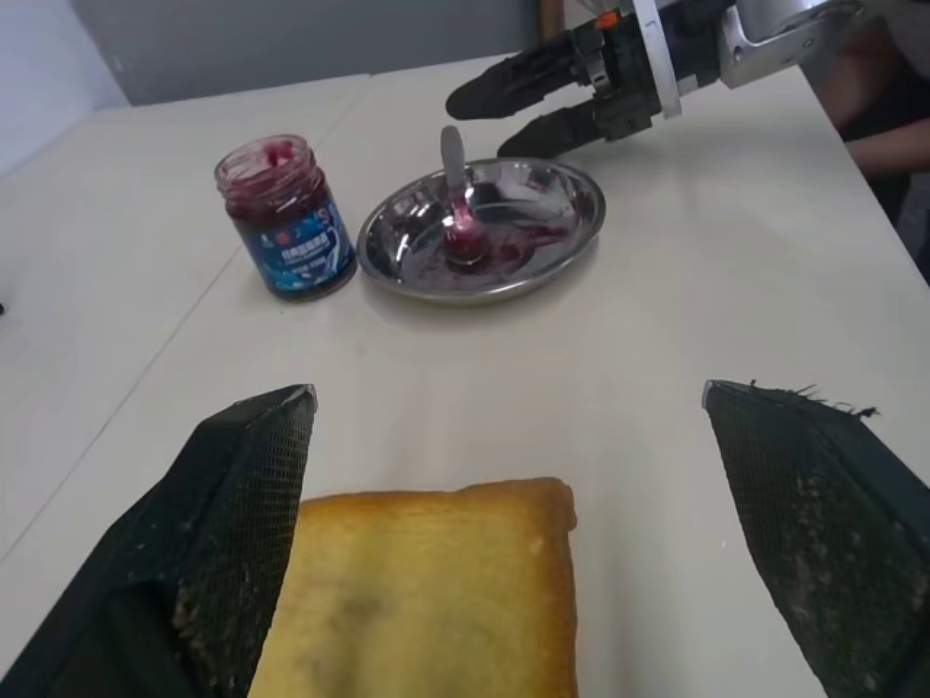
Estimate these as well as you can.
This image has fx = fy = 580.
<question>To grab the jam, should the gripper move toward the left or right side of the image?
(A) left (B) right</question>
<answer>A</answer>
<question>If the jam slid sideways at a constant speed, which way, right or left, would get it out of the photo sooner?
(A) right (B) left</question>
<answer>B</answer>
